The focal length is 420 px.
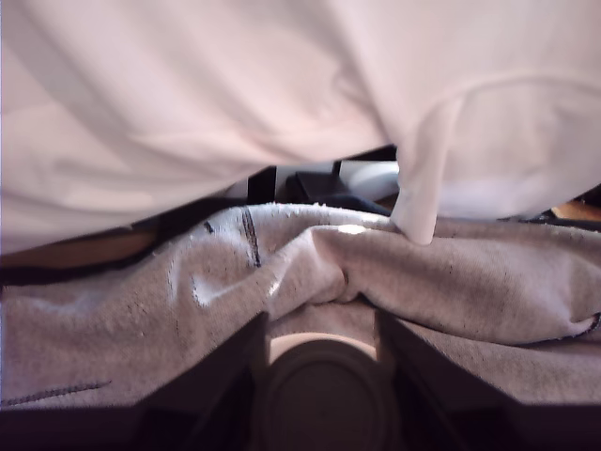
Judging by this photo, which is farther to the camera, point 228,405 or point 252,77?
point 252,77

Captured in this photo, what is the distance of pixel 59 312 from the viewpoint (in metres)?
0.26

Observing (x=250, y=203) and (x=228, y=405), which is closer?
(x=228, y=405)

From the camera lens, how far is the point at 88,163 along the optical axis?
233 mm

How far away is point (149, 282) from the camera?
258 mm

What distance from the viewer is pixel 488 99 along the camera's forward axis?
0.847ft

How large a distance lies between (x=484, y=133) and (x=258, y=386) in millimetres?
224

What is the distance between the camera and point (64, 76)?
0.21 m

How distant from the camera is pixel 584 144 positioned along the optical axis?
0.28 meters

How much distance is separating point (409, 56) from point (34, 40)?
0.19 m

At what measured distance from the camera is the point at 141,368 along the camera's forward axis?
0.23m

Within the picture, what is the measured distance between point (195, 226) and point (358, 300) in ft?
0.41

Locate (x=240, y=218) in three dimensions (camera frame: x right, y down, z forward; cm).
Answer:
(-4.5, -0.4, 30.2)

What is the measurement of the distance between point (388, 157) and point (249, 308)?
0.14 meters

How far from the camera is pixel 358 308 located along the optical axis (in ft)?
0.96

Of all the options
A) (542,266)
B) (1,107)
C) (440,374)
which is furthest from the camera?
(542,266)

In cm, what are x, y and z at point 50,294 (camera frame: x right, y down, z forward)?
(-16.6, 4.6, 28.1)

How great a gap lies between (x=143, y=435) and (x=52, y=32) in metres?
0.21

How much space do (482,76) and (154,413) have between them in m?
0.26

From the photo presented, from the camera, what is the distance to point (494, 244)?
0.31 metres

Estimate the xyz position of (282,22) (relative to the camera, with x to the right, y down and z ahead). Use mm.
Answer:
(-11, -103, 216)

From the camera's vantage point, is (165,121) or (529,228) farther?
(529,228)

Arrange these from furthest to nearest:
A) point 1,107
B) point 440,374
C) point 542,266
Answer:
point 542,266 > point 1,107 > point 440,374
